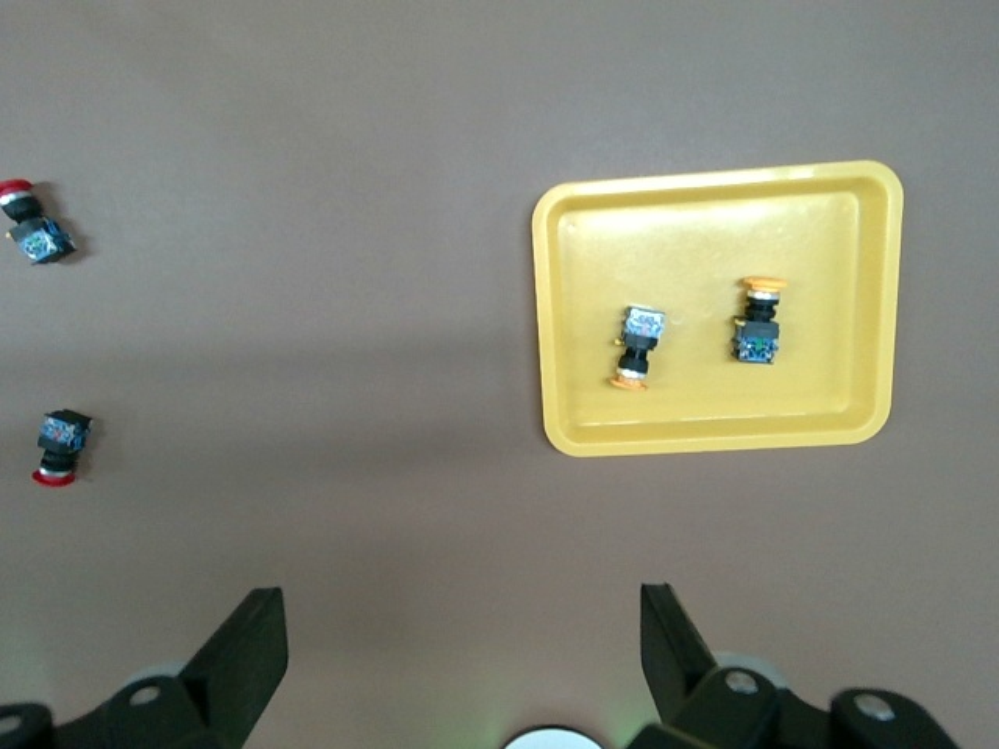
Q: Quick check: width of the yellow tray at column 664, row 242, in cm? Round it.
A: 33 cm.
